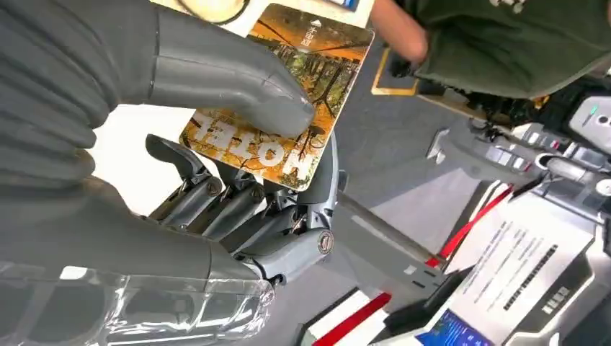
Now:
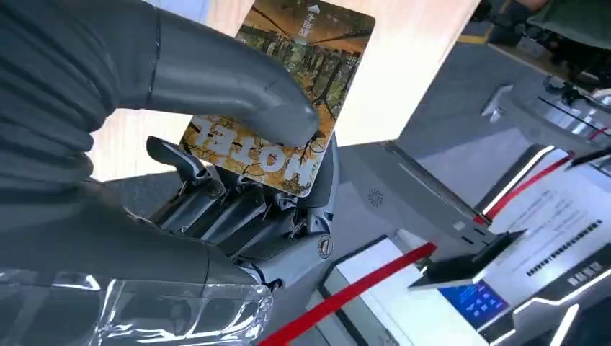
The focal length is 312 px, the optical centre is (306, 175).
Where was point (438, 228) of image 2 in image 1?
[387, 276]
